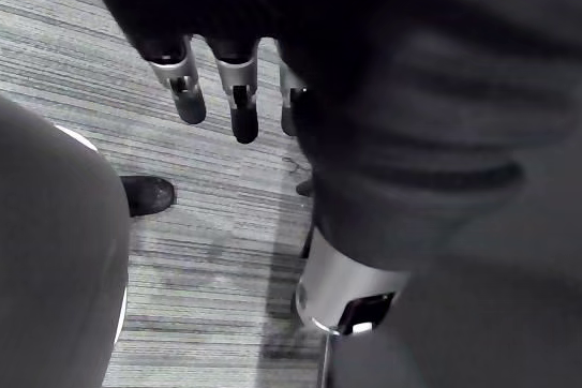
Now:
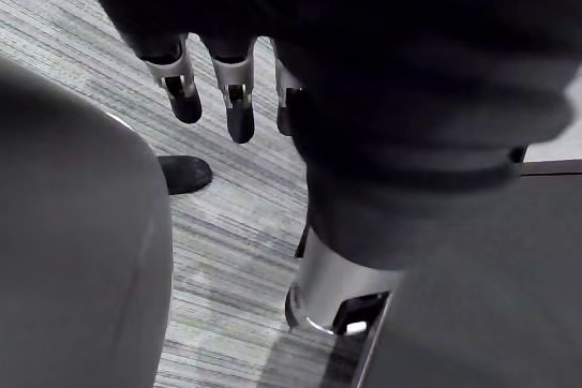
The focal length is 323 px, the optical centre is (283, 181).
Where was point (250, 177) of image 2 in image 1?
[184, 190]
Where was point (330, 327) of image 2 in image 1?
on the gripper
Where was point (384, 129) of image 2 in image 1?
on the gripper
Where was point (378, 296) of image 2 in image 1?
on the gripper
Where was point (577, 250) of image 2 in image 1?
hidden
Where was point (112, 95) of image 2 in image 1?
hidden
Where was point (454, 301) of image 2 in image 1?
hidden
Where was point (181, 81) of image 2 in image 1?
on the gripper
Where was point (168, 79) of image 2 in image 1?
on the gripper
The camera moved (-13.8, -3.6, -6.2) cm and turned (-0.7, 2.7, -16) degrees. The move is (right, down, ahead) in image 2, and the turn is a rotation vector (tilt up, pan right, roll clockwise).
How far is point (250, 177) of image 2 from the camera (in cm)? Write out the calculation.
Match in image 1: (184, 190)
Lens distortion: small
Corrected for the turn = (184, 190) rotated by (0.7, -2.7, 16) degrees = (169, 156)
Shift in x = 169 − 250 = -81 px
Pixels from centre = 169 − 283 = -114 px
Depth = (focal length × move right − pixels from centre × move ahead) / shift = (323 × (-13.8) − (-114) × (-6.2)) / (-81) = (-4457.4 − 706.8) / (-81) = -5164.2 / (-81) = 63.8 cm
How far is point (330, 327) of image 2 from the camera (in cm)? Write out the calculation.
Match in image 1: it moves with the camera, so can't triangulate
Depth by eye ≈ 11.2 cm
